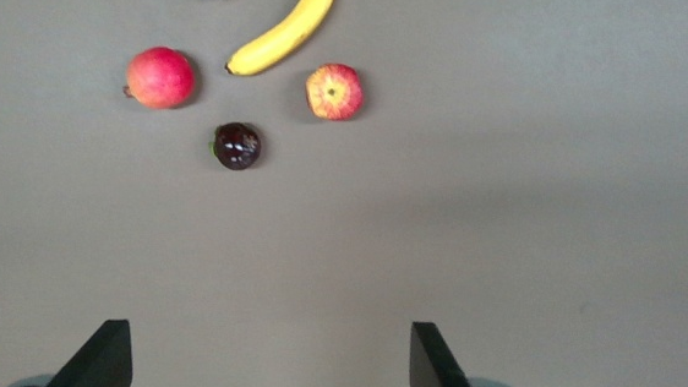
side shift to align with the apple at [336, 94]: 52 mm right
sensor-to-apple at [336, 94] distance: 558 mm
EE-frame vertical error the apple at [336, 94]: 112 mm up
